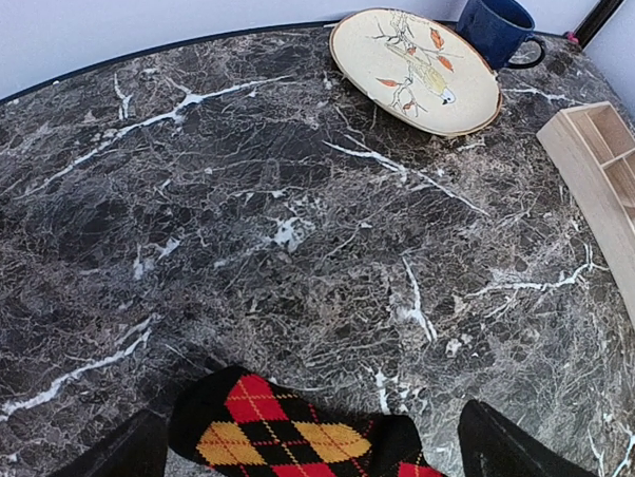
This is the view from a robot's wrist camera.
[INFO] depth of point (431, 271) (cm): 28.8
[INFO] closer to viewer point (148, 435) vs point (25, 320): point (148, 435)
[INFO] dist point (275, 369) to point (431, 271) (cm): 14.7
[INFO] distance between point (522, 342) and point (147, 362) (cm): 30.7
